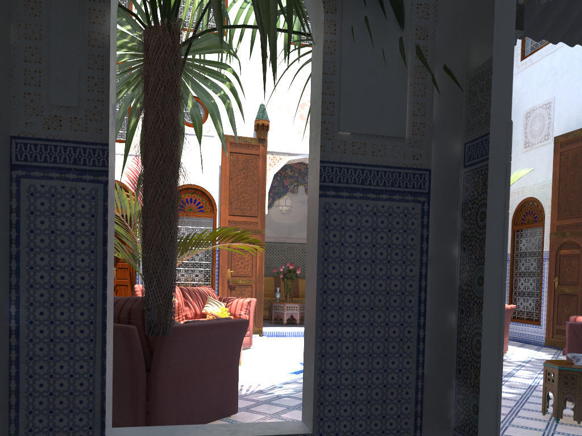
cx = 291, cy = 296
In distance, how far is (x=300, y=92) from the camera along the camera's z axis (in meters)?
6.42

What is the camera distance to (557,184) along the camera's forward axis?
584 cm

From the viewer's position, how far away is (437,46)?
186cm

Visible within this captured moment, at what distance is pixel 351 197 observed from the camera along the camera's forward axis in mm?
1798

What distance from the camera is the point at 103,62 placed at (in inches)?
62.9

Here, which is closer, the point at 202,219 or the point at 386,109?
the point at 386,109

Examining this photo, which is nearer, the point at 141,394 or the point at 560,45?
the point at 141,394

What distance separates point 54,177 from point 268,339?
187 inches

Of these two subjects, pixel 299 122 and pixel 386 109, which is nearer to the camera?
pixel 386 109

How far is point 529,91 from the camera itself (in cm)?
650

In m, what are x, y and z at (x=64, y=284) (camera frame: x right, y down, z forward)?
(-0.73, -0.04, 1.60)

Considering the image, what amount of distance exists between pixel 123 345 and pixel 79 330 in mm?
620

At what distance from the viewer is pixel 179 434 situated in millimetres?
1602

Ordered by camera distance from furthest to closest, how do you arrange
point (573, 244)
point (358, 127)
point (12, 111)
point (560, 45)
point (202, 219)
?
point (202, 219), point (560, 45), point (573, 244), point (358, 127), point (12, 111)

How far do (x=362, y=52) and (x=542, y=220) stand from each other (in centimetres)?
536

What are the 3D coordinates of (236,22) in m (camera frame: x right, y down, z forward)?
(-0.32, -1.59, 2.89)

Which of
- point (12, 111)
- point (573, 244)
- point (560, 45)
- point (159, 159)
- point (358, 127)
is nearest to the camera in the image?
point (12, 111)

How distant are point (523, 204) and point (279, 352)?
3927 mm

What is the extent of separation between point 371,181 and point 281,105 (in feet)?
16.4

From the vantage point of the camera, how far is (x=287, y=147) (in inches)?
252

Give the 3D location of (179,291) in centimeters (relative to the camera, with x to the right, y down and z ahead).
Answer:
(-114, -5, 512)

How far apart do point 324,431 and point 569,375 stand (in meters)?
1.71

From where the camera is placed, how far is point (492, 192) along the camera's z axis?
1.60 m
